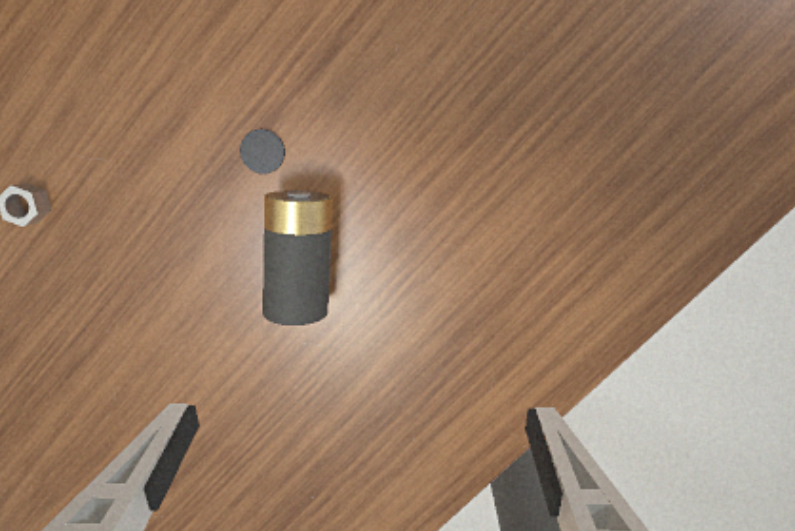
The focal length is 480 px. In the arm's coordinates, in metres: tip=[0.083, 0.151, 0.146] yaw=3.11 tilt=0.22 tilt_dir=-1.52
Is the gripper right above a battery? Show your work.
Battery: pixel (297, 257)
Spot straight below the gripper: (389, 251)
Gap right in the image ≈ -0.042 m
Gap up in the image ≈ 0.007 m
Image right, in the arm's axes = (cos(yaw), sin(yaw)) = (cos(3.11), sin(3.11)) = (-1.000, 0.032)
Image up, in the arm's axes = (-sin(yaw), cos(yaw)) = (-0.032, -1.000)
Move = gap right * image right + gap up * image up = -0.042 * (-1.000, 0.032) + 0.007 * (-0.032, -1.000) = (0.042, -0.008) m
Target = tip + move = (0.083, 0.151) + (0.042, -0.008) = (0.125, 0.143) m
Distance to move = sqrt(0.042^2 + (-0.008)^2) = 0.043 m
Lined up (within 0.02 m)? 0.043 >= 0.02, so no
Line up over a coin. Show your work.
Coin: pixel (263, 151)
Spot straight below the gripper: (389, 251)
Gap right in the image ≈ -0.065 m
Gap up in the image ≈ 0.054 m
Image right, in the arm's axes = (cos(yaw), sin(yaw)) = (cos(3.11), sin(3.11)) = (-1.000, 0.032)
Image up, in the arm's axes = (-sin(yaw), cos(yaw)) = (-0.032, -1.000)
Move = gap right * image right + gap up * image up = -0.065 * (-1.000, 0.032) + 0.054 * (-0.032, -1.000) = (0.063, -0.056) m
Target = tip + move = (0.083, 0.151) + (0.063, -0.056) = (0.146, 0.095) m
Distance to move = sqrt(0.063^2 + (-0.056)^2) = 0.084 m
Lined up to begin with (within 0.02 m)? 0.084 >= 0.02, so no
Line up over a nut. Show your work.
Nut: pixel (16, 208)
Spot straight below the gripper: (389, 251)
Gap right in the image ≈ -0.199 m
Gap up in the image ≈ 0.024 m
Image right, in the arm's axes = (cos(yaw), sin(yaw)) = (cos(3.11), sin(3.11)) = (-1.000, 0.032)
Image up, in the arm's axes = (-sin(yaw), cos(yaw)) = (-0.032, -1.000)
Move = gap right * image right + gap up * image up = -0.199 * (-1.000, 0.032) + 0.024 * (-0.032, -1.000) = (0.198, -0.030) m
Target = tip + move = (0.083, 0.151) + (0.198, -0.030) = (0.281, 0.121) m
Distance to move = sqrt(0.198^2 + (-0.030)^2) = 0.200 m
Lined up to begin with (within 0.02 m)? 0.200 >= 0.02, so no
